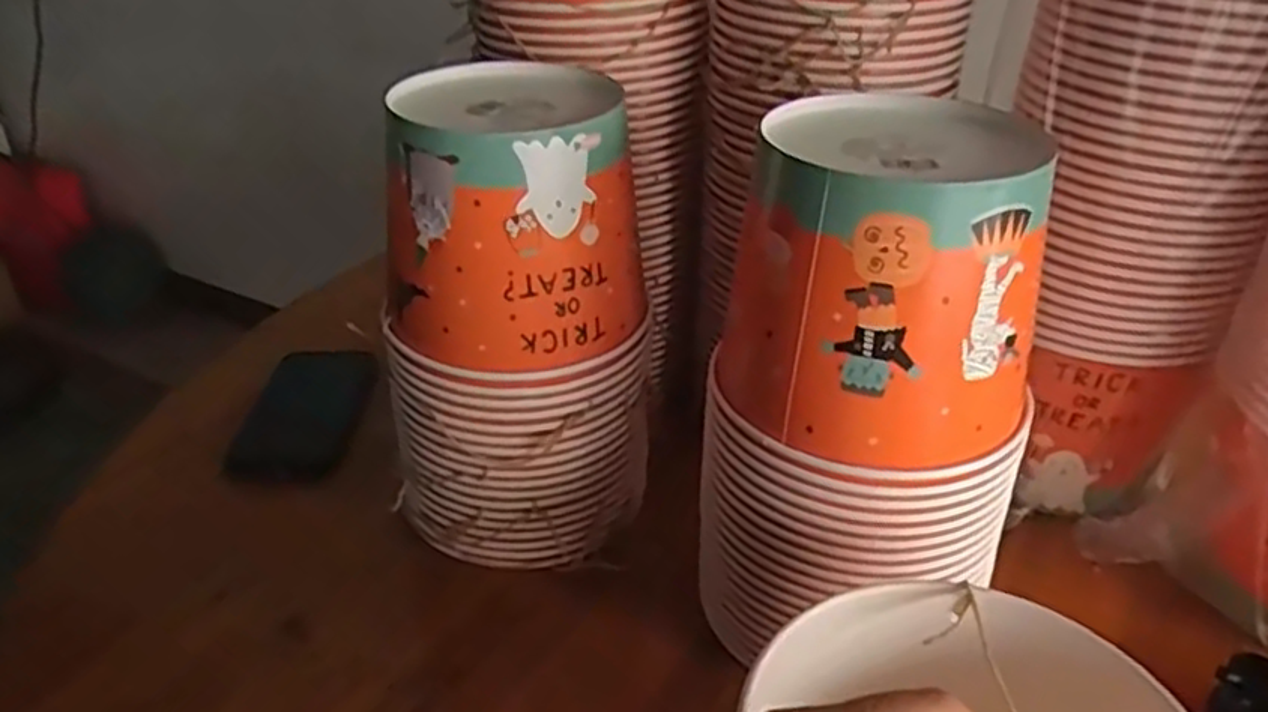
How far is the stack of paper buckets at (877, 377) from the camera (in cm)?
47.0
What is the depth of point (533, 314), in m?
0.502
